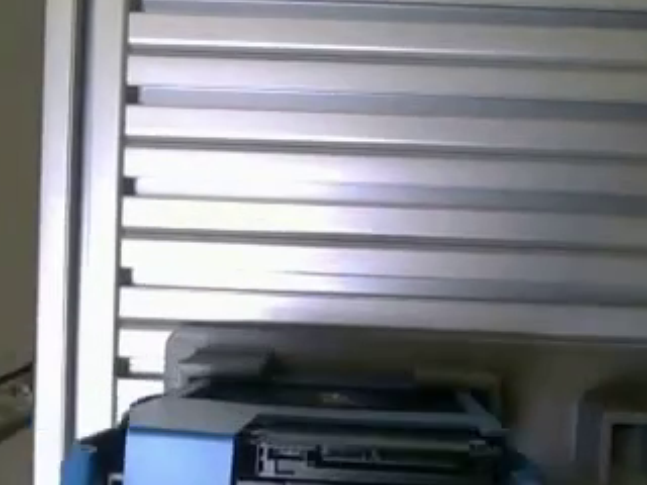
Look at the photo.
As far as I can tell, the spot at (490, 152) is 13.7 inches from the camera.
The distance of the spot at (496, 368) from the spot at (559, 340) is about 1.2 inches.
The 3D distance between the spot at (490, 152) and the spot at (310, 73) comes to 3.4 inches.
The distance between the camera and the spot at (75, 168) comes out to 14.5 inches.
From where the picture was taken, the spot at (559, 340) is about 13.4 inches away.
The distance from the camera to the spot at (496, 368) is 13.5 inches.
